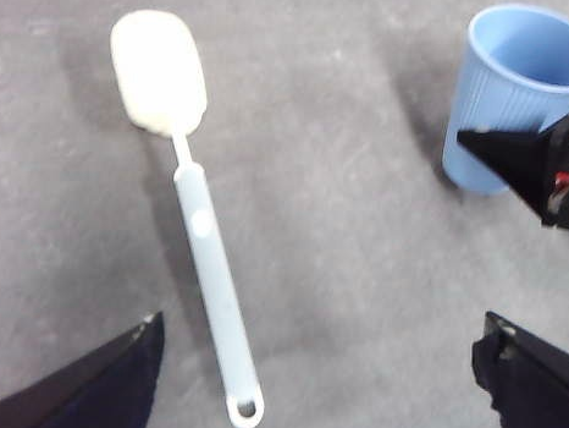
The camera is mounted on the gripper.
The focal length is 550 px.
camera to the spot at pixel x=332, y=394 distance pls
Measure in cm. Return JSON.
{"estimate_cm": 33.2}
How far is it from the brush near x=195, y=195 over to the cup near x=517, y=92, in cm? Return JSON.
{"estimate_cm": 20.7}
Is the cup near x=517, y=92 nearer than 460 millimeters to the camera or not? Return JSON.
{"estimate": true}
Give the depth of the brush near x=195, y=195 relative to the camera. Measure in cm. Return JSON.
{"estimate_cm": 35.6}
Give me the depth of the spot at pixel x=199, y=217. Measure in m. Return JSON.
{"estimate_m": 0.350}
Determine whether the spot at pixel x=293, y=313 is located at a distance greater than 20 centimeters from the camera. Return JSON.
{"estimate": true}
